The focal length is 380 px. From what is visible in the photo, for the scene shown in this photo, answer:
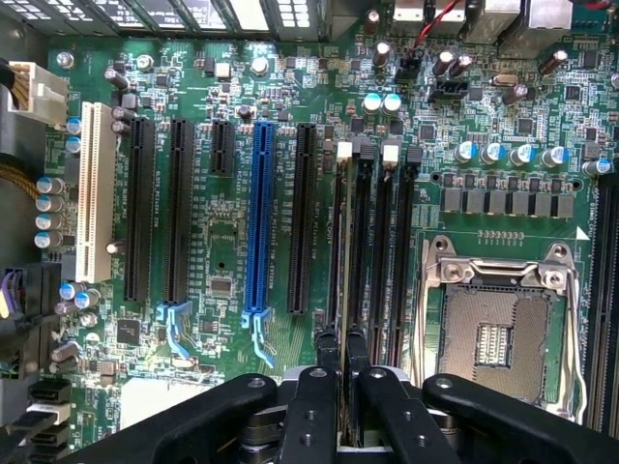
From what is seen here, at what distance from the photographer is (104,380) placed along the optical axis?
0.648 ft

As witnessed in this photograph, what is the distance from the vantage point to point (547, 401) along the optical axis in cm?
18.4

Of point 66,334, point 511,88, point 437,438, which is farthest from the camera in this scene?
point 66,334

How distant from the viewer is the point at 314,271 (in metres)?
0.19

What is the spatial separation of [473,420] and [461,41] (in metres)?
0.17

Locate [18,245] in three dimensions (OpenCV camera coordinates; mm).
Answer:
(-145, 4, 189)

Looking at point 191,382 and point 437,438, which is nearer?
point 437,438

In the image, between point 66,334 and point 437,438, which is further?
point 66,334

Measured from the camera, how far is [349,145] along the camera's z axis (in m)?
0.17

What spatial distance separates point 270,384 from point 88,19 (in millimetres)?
189

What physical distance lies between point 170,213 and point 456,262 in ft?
0.46

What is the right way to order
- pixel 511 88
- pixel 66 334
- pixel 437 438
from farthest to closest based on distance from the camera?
pixel 66 334 > pixel 511 88 > pixel 437 438

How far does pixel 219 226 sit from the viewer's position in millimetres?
193

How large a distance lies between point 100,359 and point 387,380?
0.17m

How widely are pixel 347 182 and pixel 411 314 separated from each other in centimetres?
7.2

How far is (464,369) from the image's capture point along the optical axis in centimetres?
18.5

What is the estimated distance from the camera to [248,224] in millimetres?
192

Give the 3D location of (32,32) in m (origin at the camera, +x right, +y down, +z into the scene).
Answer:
(-0.140, -0.103, 0.191)

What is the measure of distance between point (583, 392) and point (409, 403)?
14.7 centimetres

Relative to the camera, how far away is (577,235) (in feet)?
0.60

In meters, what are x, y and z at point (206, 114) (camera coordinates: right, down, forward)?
(-0.052, -0.062, 0.192)

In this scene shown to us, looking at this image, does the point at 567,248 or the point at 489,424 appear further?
the point at 567,248

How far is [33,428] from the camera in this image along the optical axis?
0.18 metres
